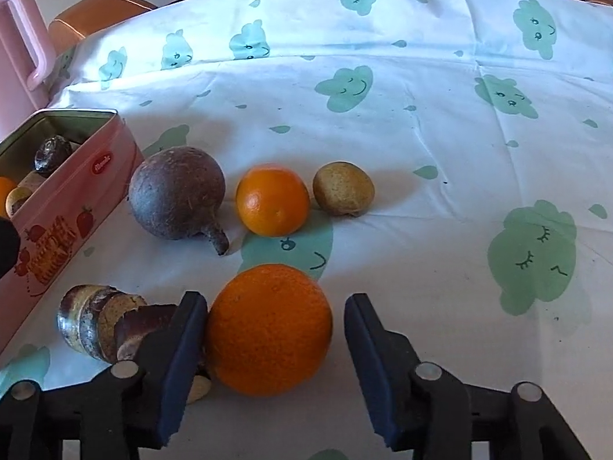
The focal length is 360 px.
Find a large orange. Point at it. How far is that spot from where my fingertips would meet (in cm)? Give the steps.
Where the fingertips would meet: at (276, 307), depth ≈ 12.9 cm
Large orange: at (267, 332), depth ≈ 10.1 cm
Forward = object depth - fingertip depth = 10.1 - 12.9 = -2.8 cm
Right of the fingertips ≈ -0.3 cm
Down from the fingertips ≈ 0.0 cm
Straight-line distance = sqrt(forward^2 + right^2 + down^2) = sqrt((-2.8)^2 + (-0.3)^2 + 0.0^2) = 2.8 cm
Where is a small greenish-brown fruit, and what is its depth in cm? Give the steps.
Position in the image: (345, 190)
Edges: (312, 188), (374, 188)
Apparent size = 374 - 312 = 62 px
Physical size ≈ 2.9 cm
Distance = focal length * physical size / apparent size = 360 * 2.9 / 62 = 16.8 cm
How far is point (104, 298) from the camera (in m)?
0.128
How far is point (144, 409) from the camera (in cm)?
6.5
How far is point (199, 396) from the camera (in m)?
0.119
